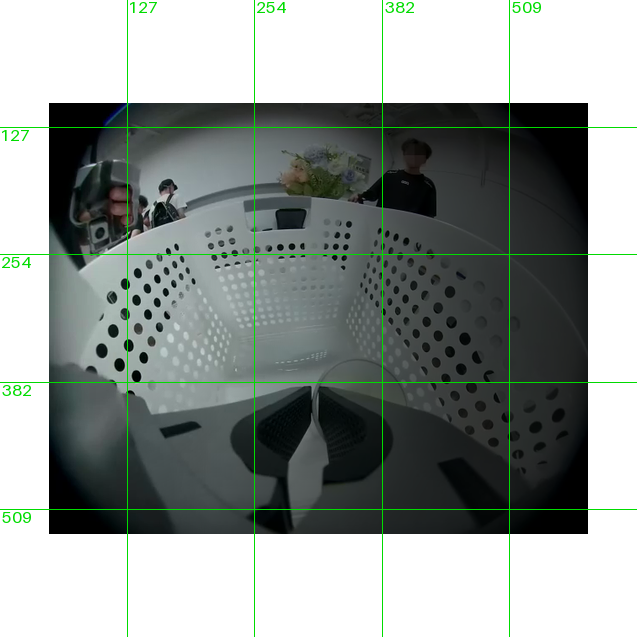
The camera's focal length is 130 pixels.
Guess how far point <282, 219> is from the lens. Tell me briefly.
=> That's 171 cm.
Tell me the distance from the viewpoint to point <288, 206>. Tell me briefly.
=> I'd say 159 cm.
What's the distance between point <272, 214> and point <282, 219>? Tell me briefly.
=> Somewhere around 26 cm.
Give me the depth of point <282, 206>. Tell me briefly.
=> The camera is 158 cm from point <282, 206>.
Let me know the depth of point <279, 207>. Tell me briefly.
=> I'd say 169 cm.
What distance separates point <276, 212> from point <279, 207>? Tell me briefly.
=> I get 16 cm.
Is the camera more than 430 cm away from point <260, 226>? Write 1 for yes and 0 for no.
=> 0
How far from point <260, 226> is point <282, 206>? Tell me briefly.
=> Roughly 53 cm in a straight line.
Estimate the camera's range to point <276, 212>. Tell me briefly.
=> Roughly 165 cm from the viewpoint.
